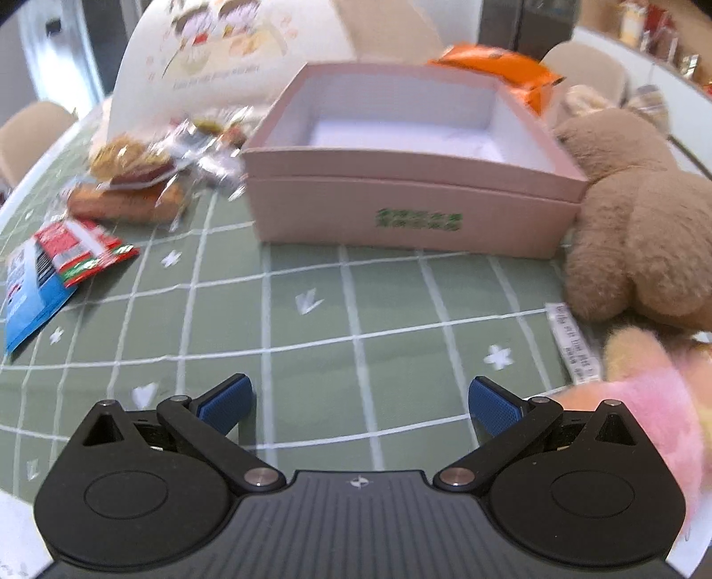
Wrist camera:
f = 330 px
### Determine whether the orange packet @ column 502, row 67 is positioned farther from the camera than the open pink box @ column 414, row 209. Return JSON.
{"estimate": true}

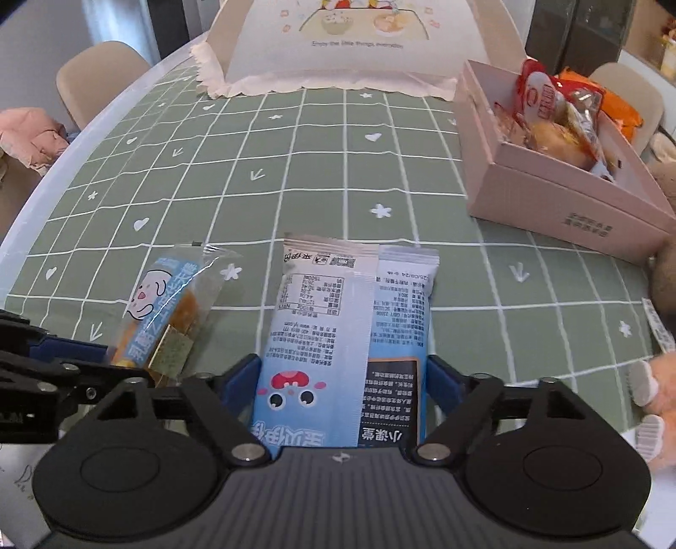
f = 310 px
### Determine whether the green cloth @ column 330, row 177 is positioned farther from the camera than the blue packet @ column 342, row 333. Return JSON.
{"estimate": true}

